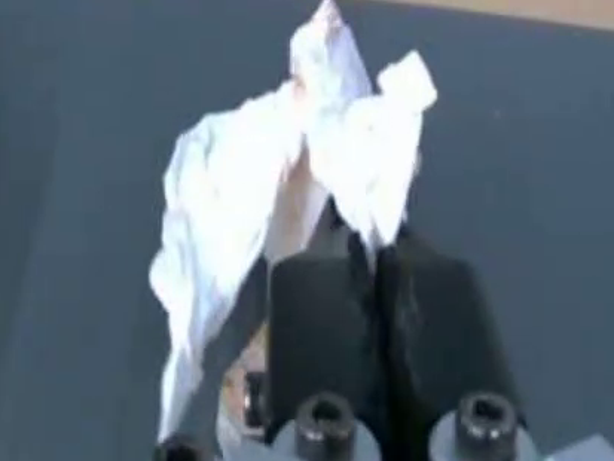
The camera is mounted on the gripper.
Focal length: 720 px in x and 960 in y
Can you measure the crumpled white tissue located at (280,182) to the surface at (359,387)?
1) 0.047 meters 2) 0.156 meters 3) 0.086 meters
1)
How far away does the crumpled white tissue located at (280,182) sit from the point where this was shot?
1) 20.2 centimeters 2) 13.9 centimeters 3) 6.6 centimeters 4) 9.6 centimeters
2)
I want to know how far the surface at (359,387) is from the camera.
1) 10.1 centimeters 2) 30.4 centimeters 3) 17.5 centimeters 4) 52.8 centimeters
1)
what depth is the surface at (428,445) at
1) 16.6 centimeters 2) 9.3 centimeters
2)
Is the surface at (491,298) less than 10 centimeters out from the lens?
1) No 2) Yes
1)
